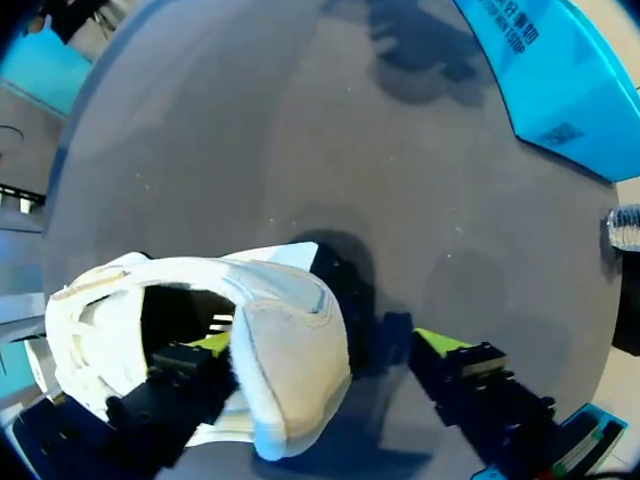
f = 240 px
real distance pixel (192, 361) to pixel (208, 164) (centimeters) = 15.2
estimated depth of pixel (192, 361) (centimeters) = 6.6
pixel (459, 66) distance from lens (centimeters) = 17.0
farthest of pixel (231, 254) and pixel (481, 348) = pixel (231, 254)
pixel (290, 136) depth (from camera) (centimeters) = 16.9
